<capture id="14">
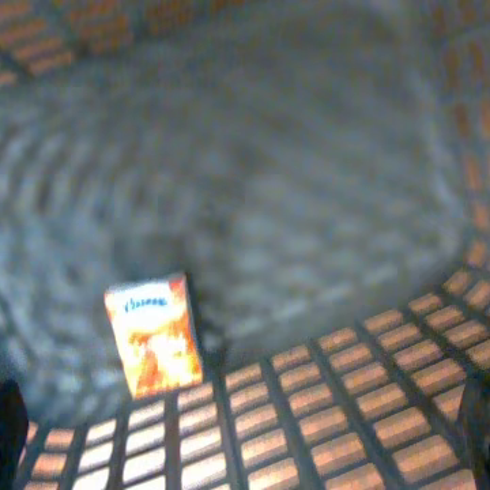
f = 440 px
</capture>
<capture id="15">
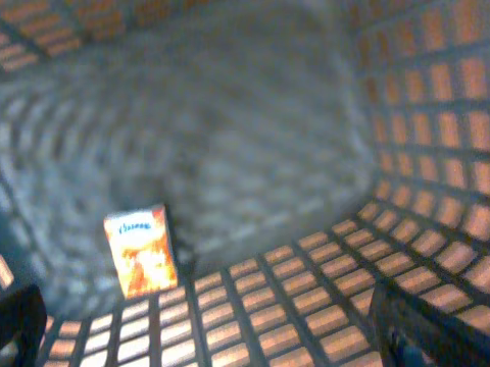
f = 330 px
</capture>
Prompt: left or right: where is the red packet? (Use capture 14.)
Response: left

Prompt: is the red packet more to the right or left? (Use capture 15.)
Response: left

